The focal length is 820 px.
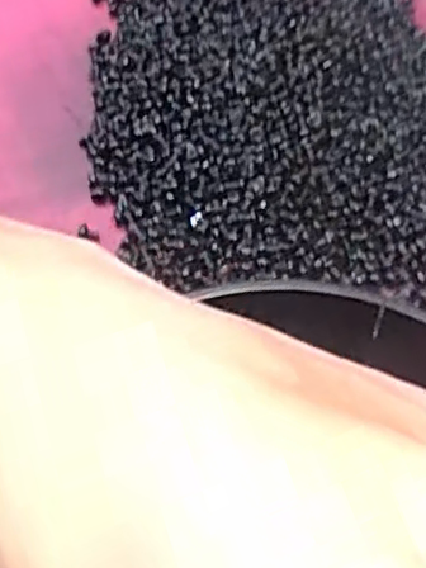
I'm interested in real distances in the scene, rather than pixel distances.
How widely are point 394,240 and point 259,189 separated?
0.146 feet

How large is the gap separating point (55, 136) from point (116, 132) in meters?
0.023

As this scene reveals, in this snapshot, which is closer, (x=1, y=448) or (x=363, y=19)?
(x=1, y=448)

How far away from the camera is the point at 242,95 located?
249mm

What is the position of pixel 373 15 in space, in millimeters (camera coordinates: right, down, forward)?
(55, -92, 273)

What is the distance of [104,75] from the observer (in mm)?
273

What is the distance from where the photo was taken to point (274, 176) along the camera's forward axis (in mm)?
242

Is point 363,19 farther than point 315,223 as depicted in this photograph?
Yes

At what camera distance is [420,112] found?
0.261 metres

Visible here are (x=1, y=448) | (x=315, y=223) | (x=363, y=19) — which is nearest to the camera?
(x=1, y=448)

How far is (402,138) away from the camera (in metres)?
0.258

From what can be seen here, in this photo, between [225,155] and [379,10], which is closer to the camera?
[225,155]

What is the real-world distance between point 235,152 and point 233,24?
5.0 cm

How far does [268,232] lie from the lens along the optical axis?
242mm

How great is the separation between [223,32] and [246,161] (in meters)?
0.051

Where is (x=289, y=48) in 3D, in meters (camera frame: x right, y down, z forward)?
(0.024, -0.075, 0.256)

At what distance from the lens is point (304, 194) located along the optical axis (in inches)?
9.60

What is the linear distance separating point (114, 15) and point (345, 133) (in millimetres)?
99

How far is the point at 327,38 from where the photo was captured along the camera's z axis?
259 millimetres

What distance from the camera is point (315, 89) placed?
251 millimetres

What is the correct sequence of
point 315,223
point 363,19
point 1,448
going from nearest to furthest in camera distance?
point 1,448 → point 315,223 → point 363,19

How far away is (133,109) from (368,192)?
79 mm

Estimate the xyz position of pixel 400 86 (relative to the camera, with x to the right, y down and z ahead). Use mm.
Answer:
(61, -64, 261)
